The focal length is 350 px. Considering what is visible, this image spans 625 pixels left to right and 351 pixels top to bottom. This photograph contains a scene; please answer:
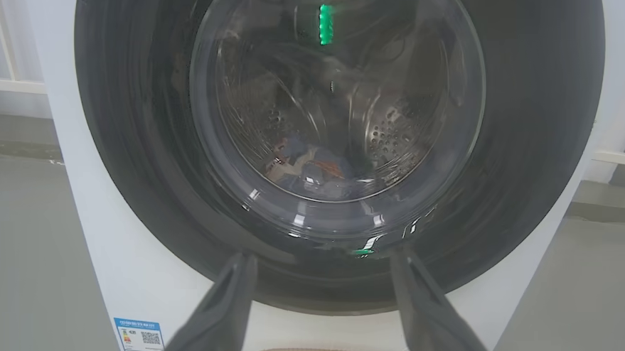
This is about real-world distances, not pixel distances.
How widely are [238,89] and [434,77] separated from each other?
214 millimetres

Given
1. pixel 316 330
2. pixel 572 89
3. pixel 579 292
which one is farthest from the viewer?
pixel 579 292

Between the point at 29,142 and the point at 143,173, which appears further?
the point at 29,142

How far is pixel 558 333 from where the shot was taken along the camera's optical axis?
2.312 feet

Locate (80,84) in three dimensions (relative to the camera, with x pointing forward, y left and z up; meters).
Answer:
(0.338, 0.212, 0.083)

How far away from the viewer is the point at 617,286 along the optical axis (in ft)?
2.892

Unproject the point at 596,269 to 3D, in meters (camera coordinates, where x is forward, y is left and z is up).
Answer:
(0.952, -0.860, -0.280)

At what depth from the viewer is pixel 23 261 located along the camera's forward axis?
0.794 meters

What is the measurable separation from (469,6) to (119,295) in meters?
0.548

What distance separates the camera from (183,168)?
0.383 metres

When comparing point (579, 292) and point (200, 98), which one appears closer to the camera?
point (200, 98)

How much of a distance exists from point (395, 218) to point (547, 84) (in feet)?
0.688

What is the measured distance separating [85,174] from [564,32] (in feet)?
1.649

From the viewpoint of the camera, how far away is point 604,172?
1.461m

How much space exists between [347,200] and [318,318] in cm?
18.4

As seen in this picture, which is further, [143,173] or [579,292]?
[579,292]

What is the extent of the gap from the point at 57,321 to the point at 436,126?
2.470 ft

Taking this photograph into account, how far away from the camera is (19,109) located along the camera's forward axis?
4.227ft

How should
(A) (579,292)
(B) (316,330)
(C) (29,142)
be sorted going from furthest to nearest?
1. (C) (29,142)
2. (A) (579,292)
3. (B) (316,330)

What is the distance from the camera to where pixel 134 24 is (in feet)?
1.078

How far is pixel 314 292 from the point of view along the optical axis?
410mm

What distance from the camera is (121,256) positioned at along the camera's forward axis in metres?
0.452

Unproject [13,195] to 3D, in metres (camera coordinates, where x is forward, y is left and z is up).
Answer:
(1.037, 0.876, -0.059)
